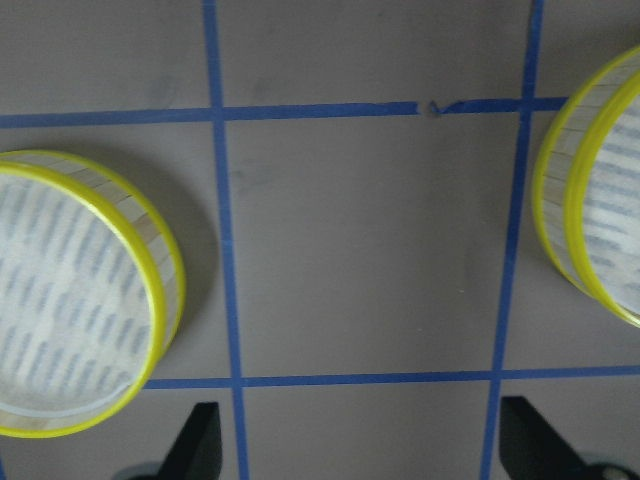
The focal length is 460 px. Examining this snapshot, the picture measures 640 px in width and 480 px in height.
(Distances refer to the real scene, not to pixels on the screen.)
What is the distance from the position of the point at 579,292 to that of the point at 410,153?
19.5 centimetres

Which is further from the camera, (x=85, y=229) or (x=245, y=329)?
(x=245, y=329)

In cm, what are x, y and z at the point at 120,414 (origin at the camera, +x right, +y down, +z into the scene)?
(-19.4, 16.8, 43.5)

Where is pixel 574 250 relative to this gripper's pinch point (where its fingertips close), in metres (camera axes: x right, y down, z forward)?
(0.164, -0.051, 0.165)

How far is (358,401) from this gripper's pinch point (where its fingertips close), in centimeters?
28.9

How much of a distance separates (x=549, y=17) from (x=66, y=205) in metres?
0.385

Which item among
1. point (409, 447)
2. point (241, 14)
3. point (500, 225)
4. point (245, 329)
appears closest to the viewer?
point (241, 14)

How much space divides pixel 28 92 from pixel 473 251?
0.373 m

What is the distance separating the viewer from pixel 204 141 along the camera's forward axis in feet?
1.184

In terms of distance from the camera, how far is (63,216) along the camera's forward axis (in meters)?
0.352

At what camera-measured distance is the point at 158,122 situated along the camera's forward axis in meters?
0.356

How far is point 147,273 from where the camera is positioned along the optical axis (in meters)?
0.325

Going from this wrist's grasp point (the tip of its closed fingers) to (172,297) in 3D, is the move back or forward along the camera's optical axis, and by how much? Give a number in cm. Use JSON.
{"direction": "forward", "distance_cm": 20.2}

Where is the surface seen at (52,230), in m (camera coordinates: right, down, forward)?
(-0.211, -0.005, 0.355)

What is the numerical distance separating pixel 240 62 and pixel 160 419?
12.99 inches

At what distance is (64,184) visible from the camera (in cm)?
30.9

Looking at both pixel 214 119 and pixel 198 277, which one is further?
pixel 198 277

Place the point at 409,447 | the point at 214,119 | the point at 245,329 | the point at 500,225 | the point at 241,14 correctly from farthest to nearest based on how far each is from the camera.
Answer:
the point at 409,447 > the point at 245,329 > the point at 500,225 > the point at 214,119 > the point at 241,14

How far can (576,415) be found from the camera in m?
0.438

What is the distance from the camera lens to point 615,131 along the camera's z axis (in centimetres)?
33.6

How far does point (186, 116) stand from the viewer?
0.355 metres

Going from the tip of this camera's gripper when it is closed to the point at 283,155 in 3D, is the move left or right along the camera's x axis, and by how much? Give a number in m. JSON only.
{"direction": "left", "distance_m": 0.044}

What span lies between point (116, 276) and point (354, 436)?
263mm

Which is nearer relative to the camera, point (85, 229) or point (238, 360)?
point (85, 229)

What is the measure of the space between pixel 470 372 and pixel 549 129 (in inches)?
8.72

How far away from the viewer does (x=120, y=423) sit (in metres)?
0.438

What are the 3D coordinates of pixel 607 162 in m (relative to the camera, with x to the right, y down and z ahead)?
(0.209, -0.055, 0.343)
